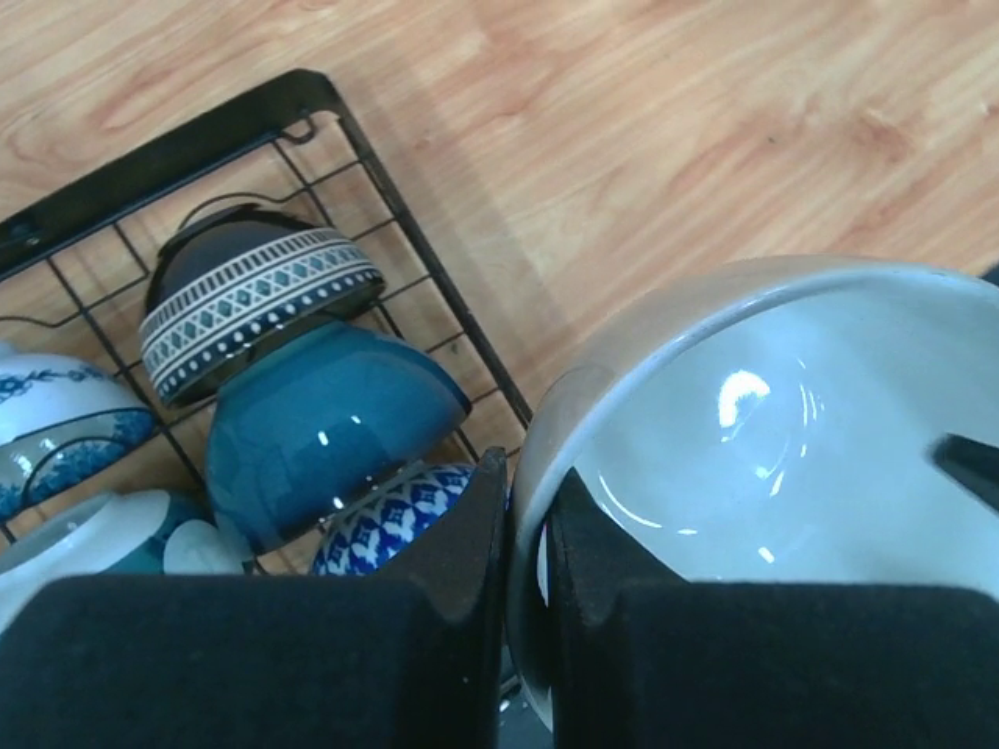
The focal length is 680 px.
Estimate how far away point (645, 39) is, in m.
0.403
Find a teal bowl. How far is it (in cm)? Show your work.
Position in the image: (337, 409)
Endpoints: (210, 495), (425, 354)
Apparent size = sqrt((425 - 210)^2 + (495 - 354)^2) = 257 px
True size: about 10.6 cm
Distance = focal length * true size / apparent size = 680 * 10.6 / 257 = 28.0 cm
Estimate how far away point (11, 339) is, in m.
0.335
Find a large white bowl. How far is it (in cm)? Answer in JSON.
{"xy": [746, 412], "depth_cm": 16.6}
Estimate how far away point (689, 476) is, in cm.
17.0
